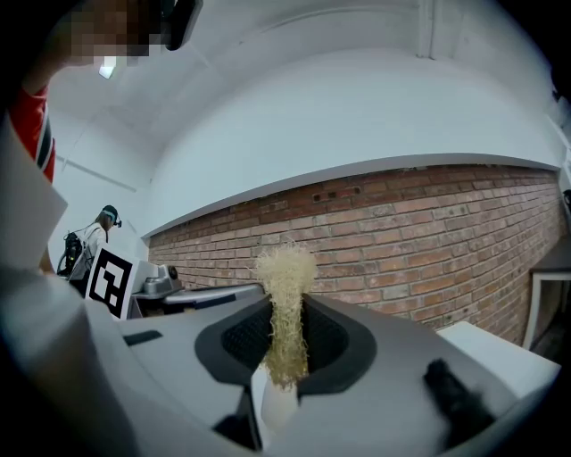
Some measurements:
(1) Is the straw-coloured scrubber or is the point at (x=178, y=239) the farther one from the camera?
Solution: the point at (x=178, y=239)
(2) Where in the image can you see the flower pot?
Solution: not found
